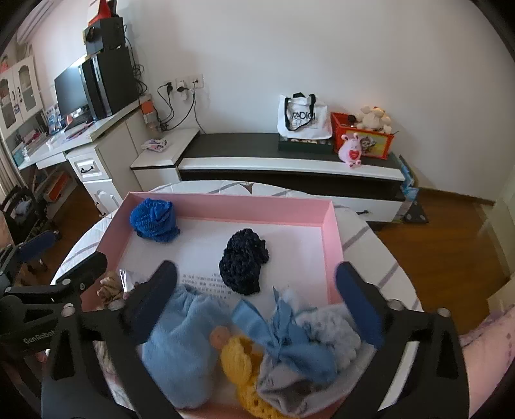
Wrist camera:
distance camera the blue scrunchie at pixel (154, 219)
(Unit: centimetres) 22.7
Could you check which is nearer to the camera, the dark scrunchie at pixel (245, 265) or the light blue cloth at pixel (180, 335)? light blue cloth
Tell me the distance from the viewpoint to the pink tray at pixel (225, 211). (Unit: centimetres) 26.9
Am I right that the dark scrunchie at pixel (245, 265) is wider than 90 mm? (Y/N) N
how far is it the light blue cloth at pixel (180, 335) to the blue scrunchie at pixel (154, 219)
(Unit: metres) 0.151
